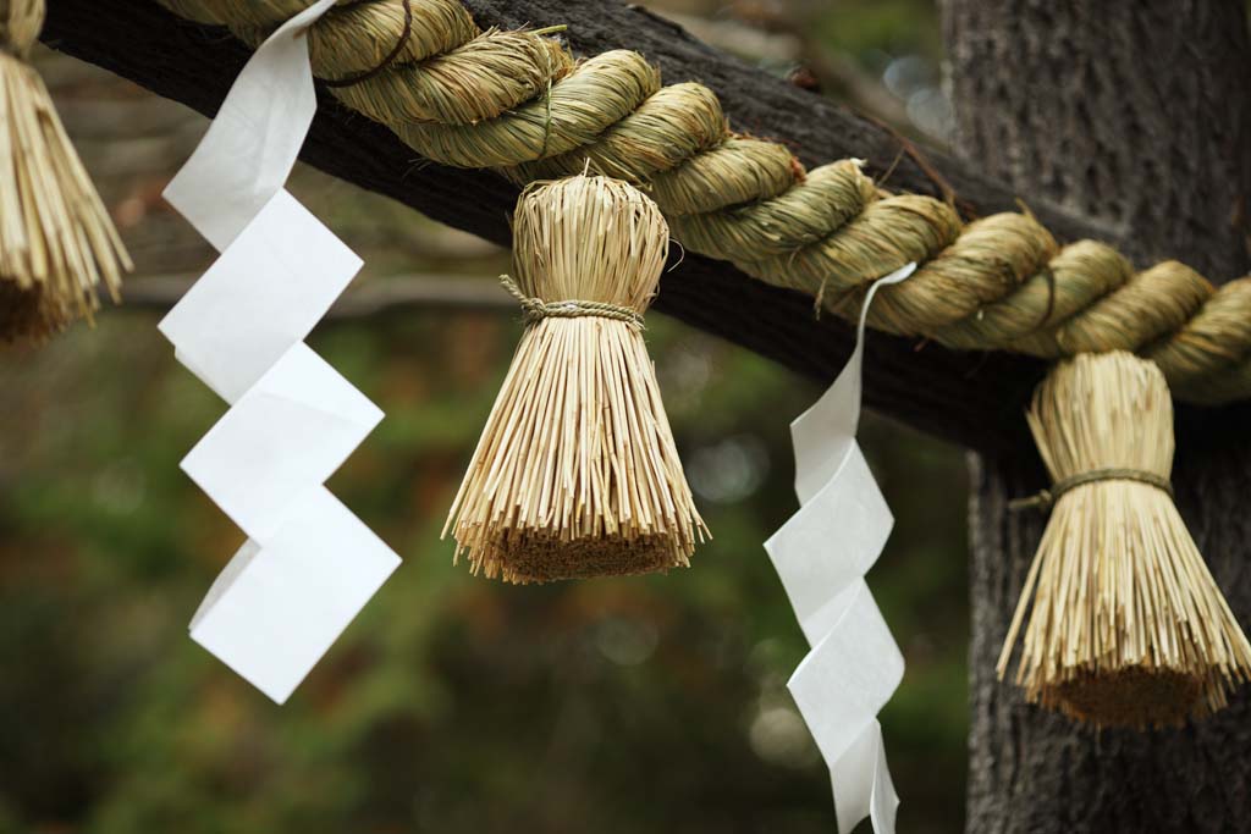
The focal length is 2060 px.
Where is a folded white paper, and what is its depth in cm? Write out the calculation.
Position in the image: (293, 595)
Edge pixels: (227, 663), (361, 523)
Size in the image = √((361 − 227)² + (663 − 523)²) = 194 px
Real size ≈ 8.7 cm
Distance = focal length × real size / size in the image = 2060 × 8.7 / 194 = 92.4 cm
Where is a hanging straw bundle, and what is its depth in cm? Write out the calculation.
Position in the image: (578, 402)
Edge pixels: (567, 578), (593, 176)
Size in the image = √((593 − 567)² + (578 − 176)²) = 403 px
Real size ≈ 19.6 cm
Distance = focal length × real size / size in the image = 2060 × 19.6 / 403 = 100.2 cm
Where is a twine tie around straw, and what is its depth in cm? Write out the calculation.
Position in the image: (1085, 479)
Edge pixels: (1008, 502), (1166, 478)
Size in the image = √((1166 − 1008)² + (502 − 478)²) = 160 px
Real size ≈ 9.7 cm
Distance = focal length × real size / size in the image = 2060 × 9.7 / 160 = 124.9 cm
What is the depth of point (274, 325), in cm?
96.1
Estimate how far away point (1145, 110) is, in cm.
150.9
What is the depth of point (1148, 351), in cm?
130.1
